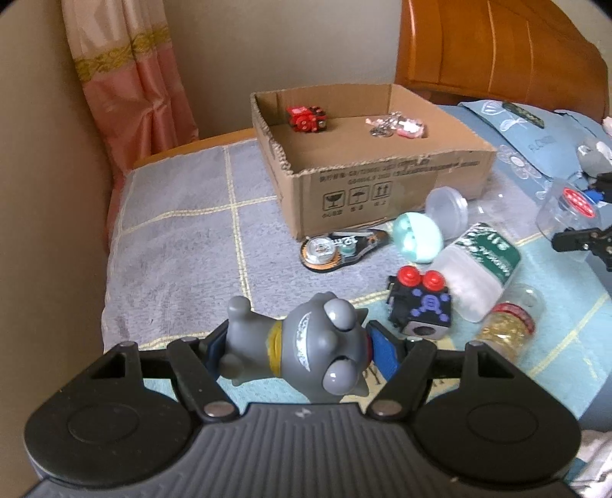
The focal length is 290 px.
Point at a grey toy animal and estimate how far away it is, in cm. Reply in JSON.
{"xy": [319, 348], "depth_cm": 11.0}
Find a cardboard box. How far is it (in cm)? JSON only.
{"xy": [340, 177], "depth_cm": 22.6}
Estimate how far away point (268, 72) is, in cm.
79.0
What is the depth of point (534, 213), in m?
0.30
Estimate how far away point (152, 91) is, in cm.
48.8
